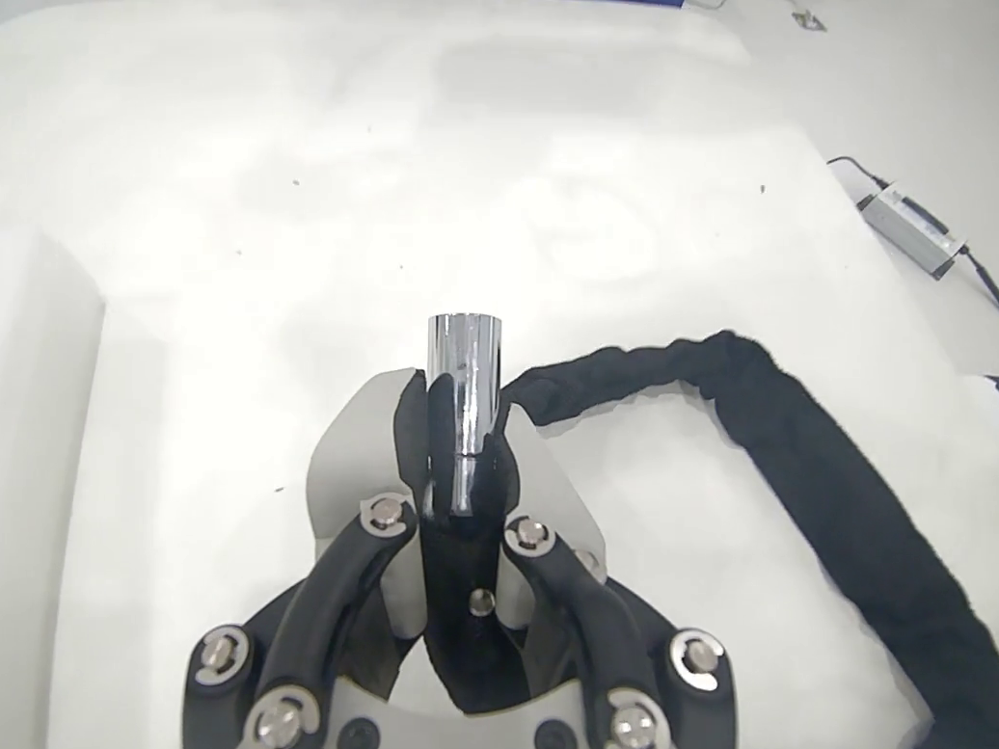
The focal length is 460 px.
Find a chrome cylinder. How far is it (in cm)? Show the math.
Position in the image: (462, 361)
Edges: (461, 516), (464, 313)
Span in the image = √((464 − 461)² + (516 − 313)²) = 203 px
Physical span ≈ 5.3 cm
Distance from the camera = focal length × physical span / span in the image = 460 × 5.3 / 203 = 12.0 cm
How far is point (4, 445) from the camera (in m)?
0.144
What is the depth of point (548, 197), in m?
0.260
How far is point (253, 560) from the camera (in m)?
0.163
